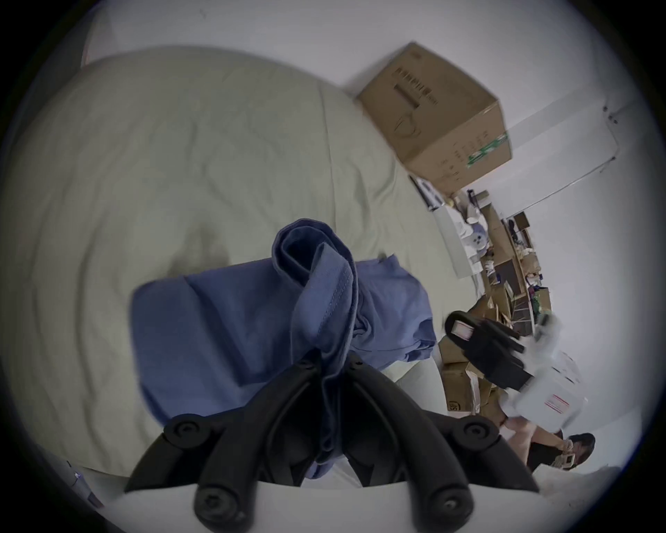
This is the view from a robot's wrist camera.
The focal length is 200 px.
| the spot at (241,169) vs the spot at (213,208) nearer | The spot at (213,208). |
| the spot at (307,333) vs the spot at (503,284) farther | The spot at (503,284). |
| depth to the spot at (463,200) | 1016 millimeters. |
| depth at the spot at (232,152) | 246 millimeters. |
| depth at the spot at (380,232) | 393 millimeters. |
